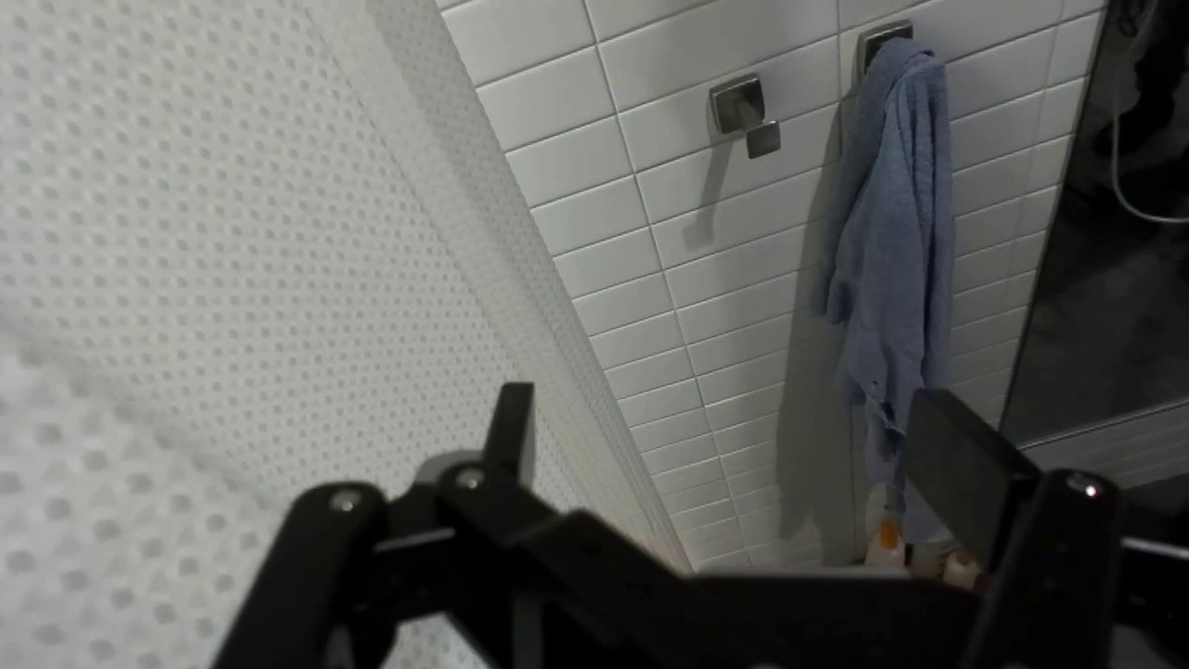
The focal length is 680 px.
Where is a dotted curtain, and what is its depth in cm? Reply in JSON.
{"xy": [325, 278], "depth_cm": 29.7}
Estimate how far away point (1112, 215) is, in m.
2.158
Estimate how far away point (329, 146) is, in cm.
28.6
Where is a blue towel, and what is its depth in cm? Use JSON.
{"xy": [901, 213], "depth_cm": 73.0}
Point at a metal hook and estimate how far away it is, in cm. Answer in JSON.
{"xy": [743, 108], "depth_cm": 71.8}
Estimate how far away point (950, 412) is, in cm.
14.2
